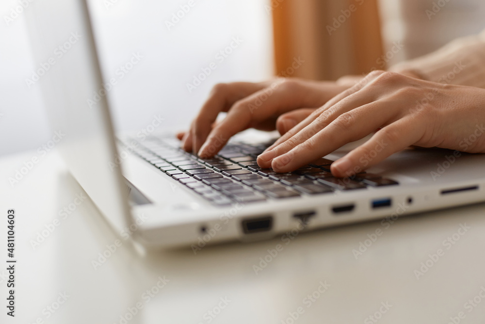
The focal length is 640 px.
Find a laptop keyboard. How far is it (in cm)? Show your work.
Position in the image: (246, 174)
Endpoints: (123, 144), (397, 183)
Apparent size = sqrt((397 - 123)^2 + (183 - 144)^2) = 277 px
Physical size ≈ 20.2 cm
Distance = focal length * physical size / apparent size = 640 * 20.2 / 277 = 46.7 cm
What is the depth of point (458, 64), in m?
0.630
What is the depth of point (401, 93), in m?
0.477
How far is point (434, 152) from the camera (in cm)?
50.2
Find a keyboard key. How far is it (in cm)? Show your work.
Position in the image: (341, 183)
Endpoints: (316, 180), (365, 187)
Apparent size = sqrt((365 - 316)^2 + (187 - 180)^2) = 49 px
Physical size ≈ 3.2 cm
Distance = focal length * physical size / apparent size = 640 * 3.2 / 49 = 41.8 cm
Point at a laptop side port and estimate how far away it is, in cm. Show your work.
Position in the image: (459, 190)
Endpoints: (441, 192), (477, 187)
Apparent size = sqrt((477 - 441)^2 + (192 - 187)^2) = 36 px
Physical size ≈ 2.4 cm
Distance = focal length * physical size / apparent size = 640 * 2.4 / 36 = 42.7 cm
